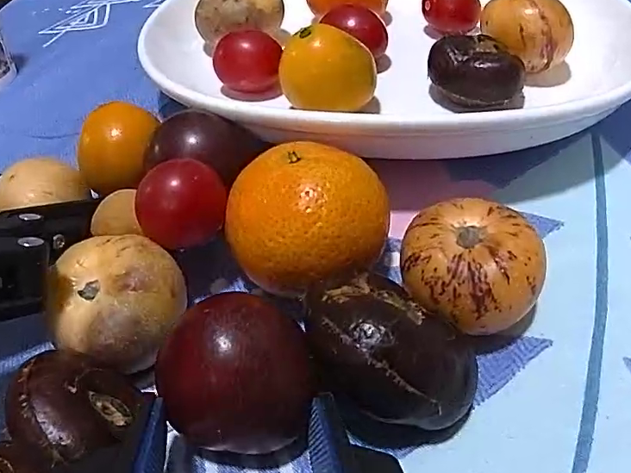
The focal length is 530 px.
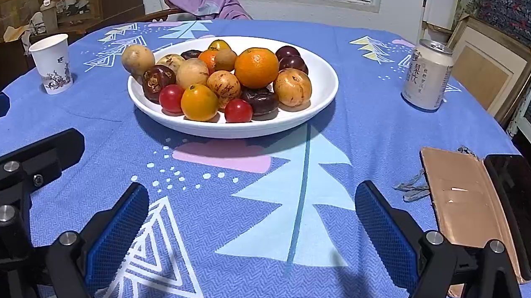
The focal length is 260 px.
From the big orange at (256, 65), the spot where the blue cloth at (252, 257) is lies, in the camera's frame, 0.4 cm left, 14.5 cm down and 10.9 cm back.
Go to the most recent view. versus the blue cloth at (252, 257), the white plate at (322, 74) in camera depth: farther
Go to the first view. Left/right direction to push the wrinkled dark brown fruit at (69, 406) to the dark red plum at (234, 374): right.
